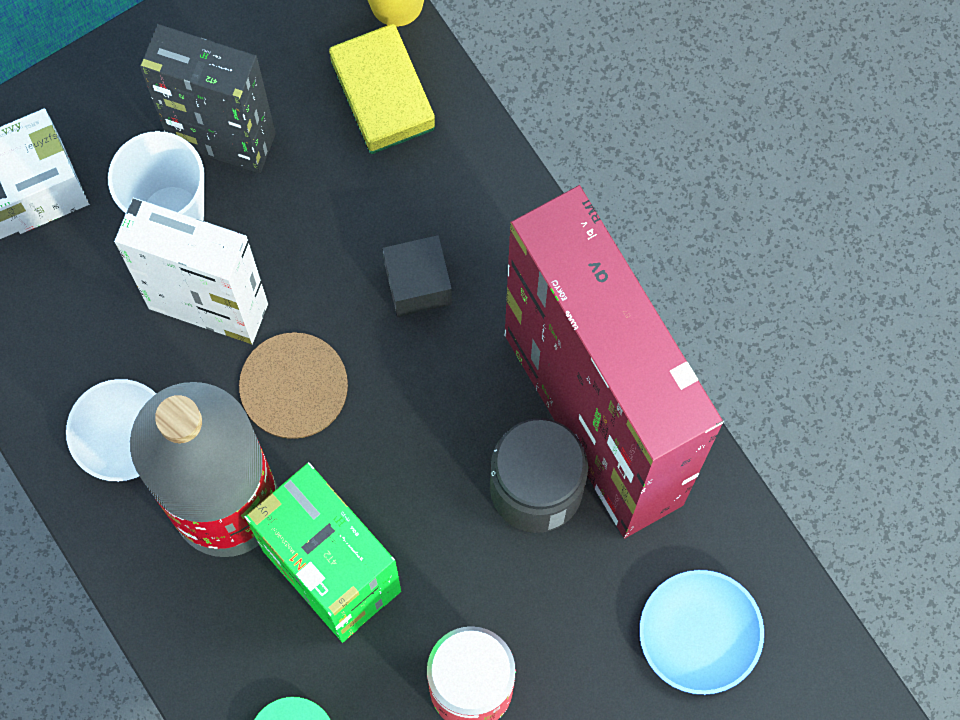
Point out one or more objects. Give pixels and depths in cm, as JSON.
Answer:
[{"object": "bowl", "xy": [701, 632], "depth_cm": 180.5}]

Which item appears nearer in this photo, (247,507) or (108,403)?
(247,507)

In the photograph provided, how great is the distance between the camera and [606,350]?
1.55 meters

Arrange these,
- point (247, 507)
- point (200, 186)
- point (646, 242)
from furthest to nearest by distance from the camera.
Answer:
point (646, 242) → point (200, 186) → point (247, 507)

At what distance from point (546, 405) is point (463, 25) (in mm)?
1043

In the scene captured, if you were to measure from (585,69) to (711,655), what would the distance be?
1141mm

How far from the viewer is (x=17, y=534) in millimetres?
2626

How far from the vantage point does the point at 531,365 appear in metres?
1.82

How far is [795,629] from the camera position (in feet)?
5.94

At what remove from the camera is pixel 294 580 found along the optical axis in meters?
1.73

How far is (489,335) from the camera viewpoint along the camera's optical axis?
1.87 meters

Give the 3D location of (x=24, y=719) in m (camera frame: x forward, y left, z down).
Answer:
(2.572, 0.520, 0.410)

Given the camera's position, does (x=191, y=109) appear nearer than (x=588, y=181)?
Yes

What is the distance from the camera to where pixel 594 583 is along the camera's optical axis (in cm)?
181.9

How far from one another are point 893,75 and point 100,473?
52.21 inches

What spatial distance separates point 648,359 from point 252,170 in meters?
0.49

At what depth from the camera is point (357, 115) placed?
6.193 ft

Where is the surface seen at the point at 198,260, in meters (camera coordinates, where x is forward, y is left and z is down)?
(1.690, 0.211, -0.075)
